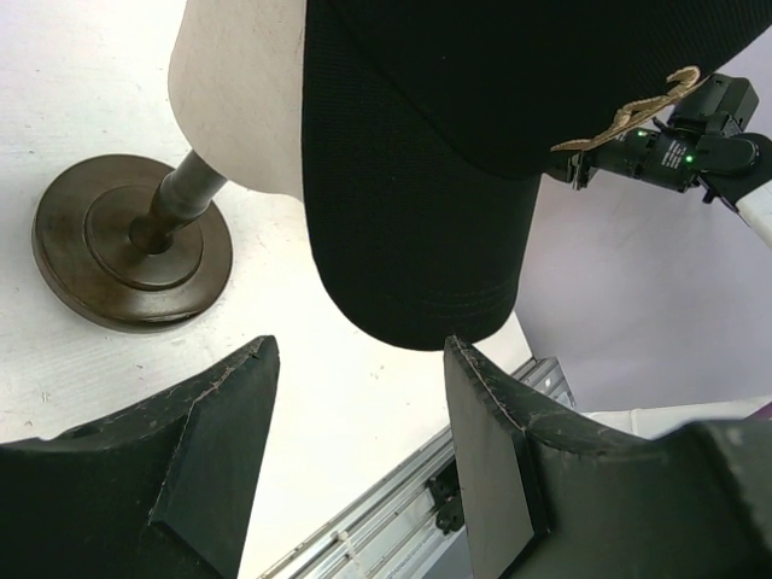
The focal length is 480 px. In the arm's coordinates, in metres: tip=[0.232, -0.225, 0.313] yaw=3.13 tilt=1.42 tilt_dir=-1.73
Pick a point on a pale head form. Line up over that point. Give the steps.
Pale head form: pixel (235, 97)
Going straight down, the gripper lands at: (96, 450)
Error right in the picture ≈ -0.044 m, after correcting for the viewing angle (in raw pixels, the point is right of the landing spot)
Error up in the picture ≈ 0.103 m
Picture right, in the arm's axes = (cos(yaw), sin(yaw)) = (cos(3.13), sin(3.13)) = (-1.000, 0.012)
Picture up, in the arm's axes = (-sin(yaw), cos(yaw)) = (-0.012, -1.000)
Move = error right × picture right + error up × picture up = -0.044 × (-1.000, 0.012) + 0.103 × (-0.012, -1.000) = (0.043, -0.104) m
Target = tip + move = (0.232, -0.225) + (0.043, -0.104) = (0.275, -0.329) m
Distance to move = √(0.043² + (-0.104)²) = 0.113 m
Lined up already (within 0.02 m)? 0.113 ≥ 0.02, so no
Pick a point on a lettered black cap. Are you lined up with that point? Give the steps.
Lettered black cap: pixel (422, 181)
Going straight down, the gripper lands at: (96, 450)
Error right in the picture ≈ 0.001 m
Error up in the picture ≈ 0.050 m
Picture right, in the arm's axes = (cos(yaw), sin(yaw)) = (cos(3.13), sin(3.13)) = (-1.000, 0.012)
Picture up, in the arm's axes = (-sin(yaw), cos(yaw)) = (-0.012, -1.000)
Move = error right × picture right + error up × picture up = 0.001 × (-1.000, 0.012) + 0.050 × (-0.012, -1.000) = (-0.002, -0.050) m
Target = tip + move = (0.232, -0.225) + (-0.002, -0.050) = (0.230, -0.275) m
Distance to move = √((-0.002)² + (-0.050)²) = 0.050 m
Lined up (within 0.02 m)? 0.050 ≥ 0.02, so no
